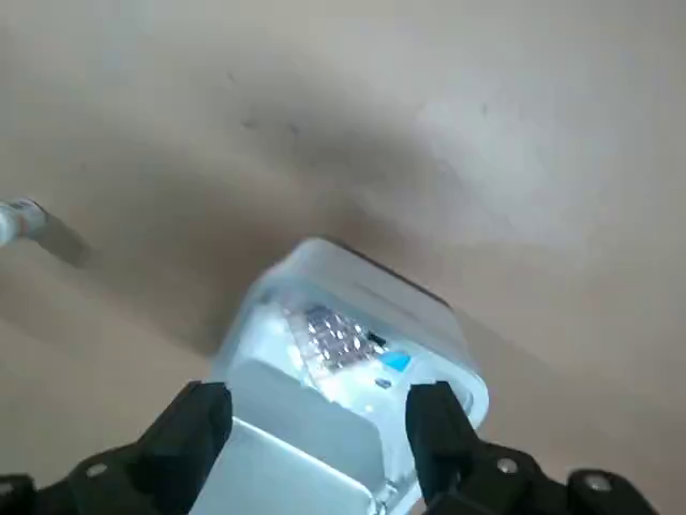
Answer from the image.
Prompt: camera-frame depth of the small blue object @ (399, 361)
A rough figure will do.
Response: 34 cm

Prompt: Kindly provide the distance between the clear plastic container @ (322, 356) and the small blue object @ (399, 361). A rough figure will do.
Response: 6 cm

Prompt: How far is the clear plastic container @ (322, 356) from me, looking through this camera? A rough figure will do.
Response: 34 cm

